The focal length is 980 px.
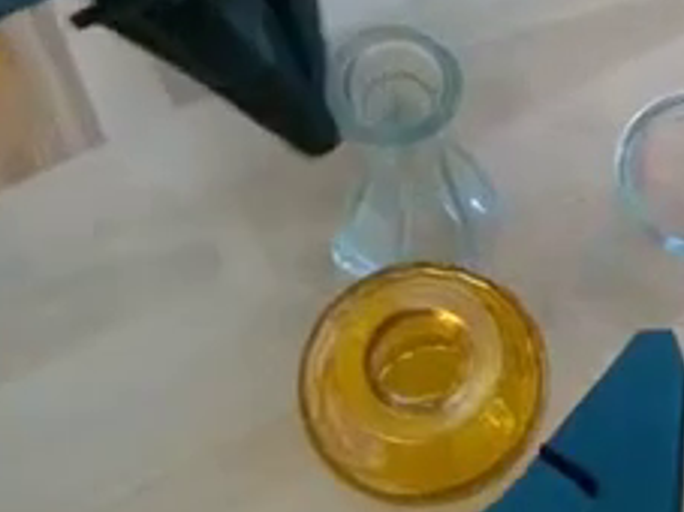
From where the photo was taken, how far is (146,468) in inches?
14.69

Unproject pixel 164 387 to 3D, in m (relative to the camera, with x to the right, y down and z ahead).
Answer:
(-0.060, 0.047, 0.381)

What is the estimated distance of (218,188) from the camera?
1.324ft

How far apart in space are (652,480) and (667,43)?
14.59 inches

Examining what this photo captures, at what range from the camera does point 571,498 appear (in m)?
0.066

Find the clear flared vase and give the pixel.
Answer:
(378, 112)

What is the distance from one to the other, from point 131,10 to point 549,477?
240 mm

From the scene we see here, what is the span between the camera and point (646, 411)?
0.260 feet

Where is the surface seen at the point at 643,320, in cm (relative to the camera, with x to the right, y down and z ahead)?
(11.6, 2.6, 36.7)

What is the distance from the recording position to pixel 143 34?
0.986ft

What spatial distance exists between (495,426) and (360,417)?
0.038 m

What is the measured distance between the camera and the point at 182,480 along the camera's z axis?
370mm

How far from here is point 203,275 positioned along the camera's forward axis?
1.288 ft

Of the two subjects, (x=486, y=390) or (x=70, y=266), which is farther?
(x=70, y=266)

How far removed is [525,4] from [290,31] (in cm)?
14.8

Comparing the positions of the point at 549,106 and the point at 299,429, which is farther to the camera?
the point at 549,106

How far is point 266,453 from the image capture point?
0.369 m

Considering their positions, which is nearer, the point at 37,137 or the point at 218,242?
the point at 218,242
